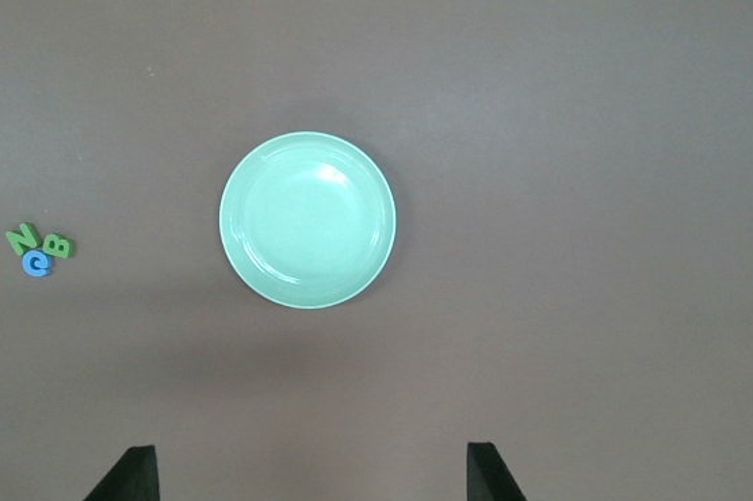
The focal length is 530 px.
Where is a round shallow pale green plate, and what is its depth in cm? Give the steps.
Position in the image: (306, 202)
Edges: (307, 133), (307, 308)
Size in the image = 308 - 133 = 175 px
Physical size ≈ 19.7 cm
Distance = focal length × physical size / size in the image = 530 × 19.7 / 175 = 59.7 cm
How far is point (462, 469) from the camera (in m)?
0.65
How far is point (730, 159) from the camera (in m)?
0.59
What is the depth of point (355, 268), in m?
0.61
